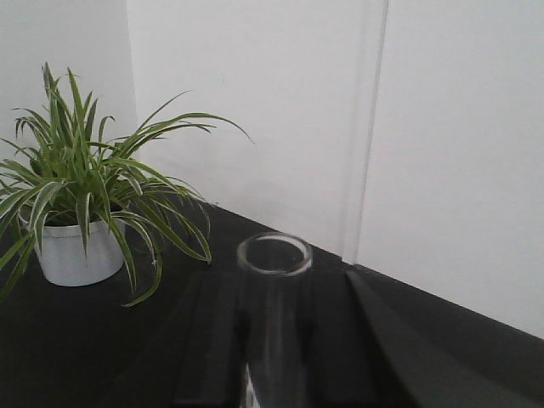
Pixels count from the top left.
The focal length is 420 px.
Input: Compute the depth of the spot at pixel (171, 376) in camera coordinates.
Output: 75 mm
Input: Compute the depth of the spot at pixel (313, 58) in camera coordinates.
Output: 802 mm
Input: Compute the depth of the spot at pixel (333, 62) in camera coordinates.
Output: 778 mm
